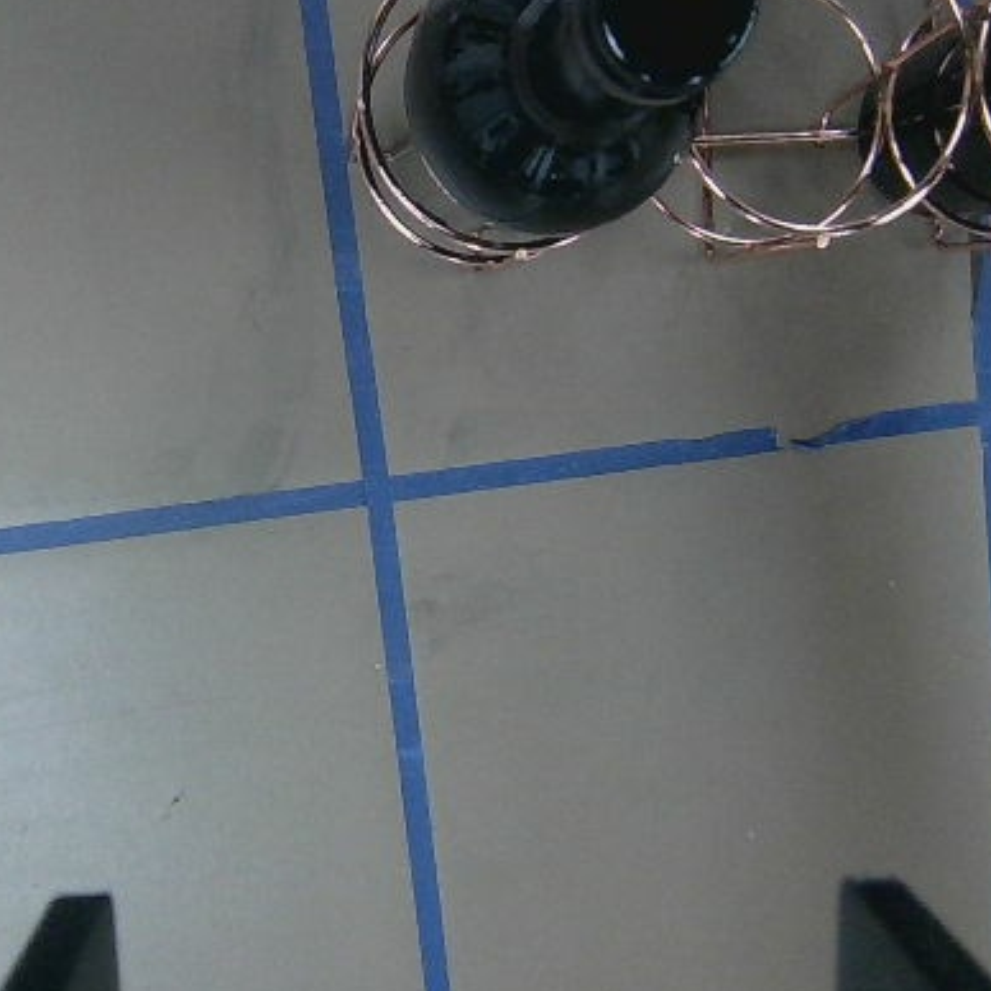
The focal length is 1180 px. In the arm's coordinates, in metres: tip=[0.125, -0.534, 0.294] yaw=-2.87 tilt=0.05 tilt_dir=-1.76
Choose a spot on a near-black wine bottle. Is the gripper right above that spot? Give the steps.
Near-black wine bottle: at (570, 47)
Where the gripper would land: (398, 591)
Error right in the picture ≈ 0.025 m
Error up in the picture ≈ 0.131 m
Picture right, in the arm's axes = (cos(yaw), sin(yaw)) = (cos(-2.87), sin(-2.87)) = (-0.963, -0.268)
Picture up, in the arm's axes = (-sin(yaw), cos(yaw)) = (0.268, -0.963)
Move = error right · picture right + error up · picture up = 0.025 · (-0.963, -0.268) + 0.131 · (0.268, -0.963) = (0.011, -0.133) m
New position = tip + move = (0.125, -0.534) + (0.011, -0.133) = (0.136, -0.667) m
Distance to move = √(0.011² + (-0.133)²) = 0.133 m
Lined up (within 0.02 m)? 0.133 ≥ 0.02, so no
